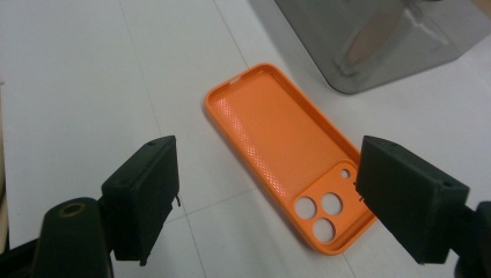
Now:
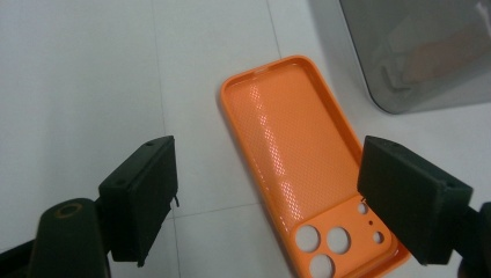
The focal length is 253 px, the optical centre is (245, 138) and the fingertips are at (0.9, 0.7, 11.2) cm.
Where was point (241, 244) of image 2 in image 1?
[250, 226]
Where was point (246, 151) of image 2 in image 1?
[238, 146]
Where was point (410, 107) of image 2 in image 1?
[363, 86]
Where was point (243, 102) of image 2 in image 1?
[227, 109]
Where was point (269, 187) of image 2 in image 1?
[264, 171]
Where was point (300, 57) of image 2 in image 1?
[264, 64]
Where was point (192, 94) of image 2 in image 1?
[181, 110]
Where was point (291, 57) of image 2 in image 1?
[257, 65]
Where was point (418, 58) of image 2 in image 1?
[356, 46]
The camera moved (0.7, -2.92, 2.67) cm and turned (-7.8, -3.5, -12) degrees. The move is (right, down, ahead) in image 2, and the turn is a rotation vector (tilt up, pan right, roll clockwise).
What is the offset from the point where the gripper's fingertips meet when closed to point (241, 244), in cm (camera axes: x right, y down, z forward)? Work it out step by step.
Same point in image 1: (250, 226)
Lens distortion: small
With the camera's turn undone = (250, 226) rotated by (7.8, 3.5, 12) degrees = (251, 190)
Parallax in y = 190 - 244 = -54 px
Pixels from centre = 190 - 138 = 52 px
Depth = (focal length · move down - pixels from centre · move ahead) / parallax = (253 · (-2.92) - 52 · 2.67) / (-54) = (-738.76 - 138.84) / (-54) = -877.6 / (-54) = 16.3 cm
Right of the camera = (x - centre x) · depth / focal length = (241 - 245) · 16.3 / 253 = -0.3 cm
Down from the camera = (y - centre y) · depth / focal length = (244 - 138) · 16.3 / 253 = 6.8 cm
From the fingertips = (right, down, depth) - fingertips = (-0.3, 6.8, 16.3) - (0.9, 0.7, 11.2) = (-1.2, 6.1, 5.1) cm
If I closed now, would that point be between the fingertips? no
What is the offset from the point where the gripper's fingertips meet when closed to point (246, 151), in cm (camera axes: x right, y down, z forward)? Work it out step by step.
Same point in image 1: (238, 146)
Lens distortion: small
With the camera's turn undone = (238, 146) rotated by (7.8, 3.5, 12) degrees = (255, 112)
Parallax in y = 112 - 151 = -39 px
Pixels from centre = 112 - 138 = -26 px
Depth = (focal length · move down - pixels from centre · move ahead) / parallax = (253 · (-2.92) - (-26) · 2.67) / (-39) = (-738.76 - (-69.42)) / (-39) = -669.34 / (-39) = 17.2 cm
Right of the camera = (x - centre x) · depth / focal length = (246 - 245) · 17.2 / 253 = 0.1 cm
Down from the camera = (y - centre y) · depth / focal length = (151 - 138) · 17.2 / 253 = 0.9 cm
From the fingertips = (right, down, depth) - fingertips = (0.1, 0.9, 17.2) - (0.9, 0.7, 11.2) = (-0.8, 0.2, 6.0) cm
If I closed now, would that point be between the fingertips? no
